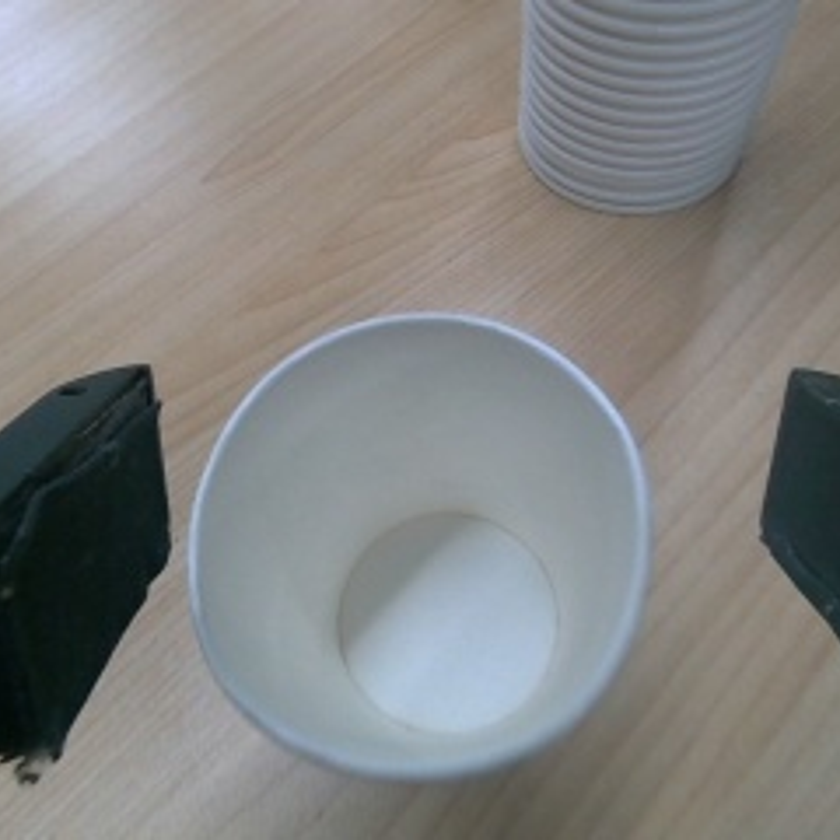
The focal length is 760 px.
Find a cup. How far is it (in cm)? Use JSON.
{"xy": [645, 82], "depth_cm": 19.3}
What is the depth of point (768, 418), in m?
0.20
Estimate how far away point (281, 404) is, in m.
0.14
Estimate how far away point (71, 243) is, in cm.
25.5
